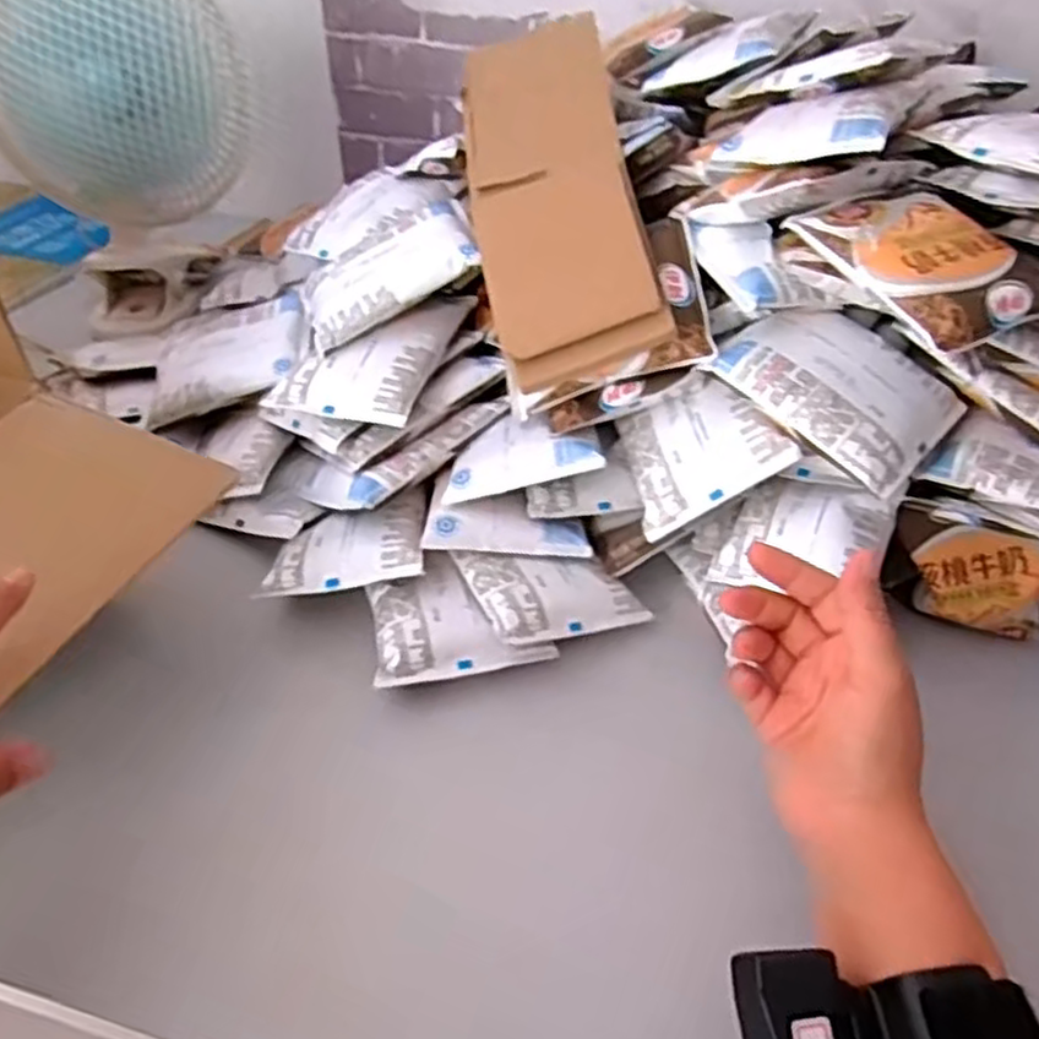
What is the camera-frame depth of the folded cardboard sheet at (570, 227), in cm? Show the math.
Opposite edges: (507, 39), (595, 372)
Physical span across the view ≈ 22.5 cm
Span in pixels = √((595 − 507)² + (372 − 39)²) = 344 px
Focal length ≈ 880 px
Depth = focal length × physical span / span in pixels = 880 × 22.5 / 344 = 57.6 cm
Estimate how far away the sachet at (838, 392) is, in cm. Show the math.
Opposite edges: (751, 323), (928, 454)
Physical span across the view ≈ 12.6 cm
Span in pixels = √((928 − 751)² + (454 − 323)²) = 220 px
Depth = focal length × physical span / span in pixels = 880 × 12.6 / 220 = 50.4 cm
